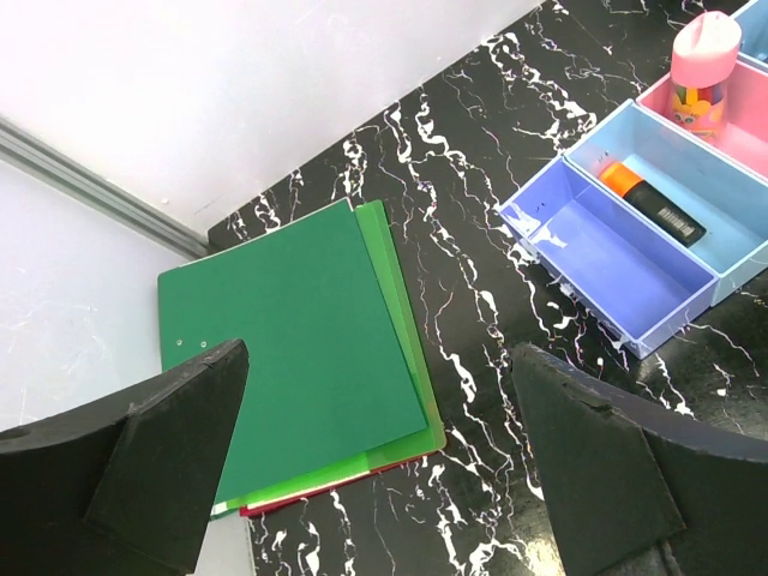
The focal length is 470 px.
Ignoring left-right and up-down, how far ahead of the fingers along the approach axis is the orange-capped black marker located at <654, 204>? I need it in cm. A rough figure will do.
Approx. 25 centimeters.

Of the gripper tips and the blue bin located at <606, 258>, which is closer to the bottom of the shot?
The gripper tips.

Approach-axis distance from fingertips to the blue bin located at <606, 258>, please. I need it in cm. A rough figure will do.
Approx. 23 centimeters.

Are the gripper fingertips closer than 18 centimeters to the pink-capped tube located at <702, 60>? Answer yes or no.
No.

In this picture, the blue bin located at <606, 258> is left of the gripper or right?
Right.

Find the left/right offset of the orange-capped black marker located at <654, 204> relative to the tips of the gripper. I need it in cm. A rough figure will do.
Right: 25 centimeters.

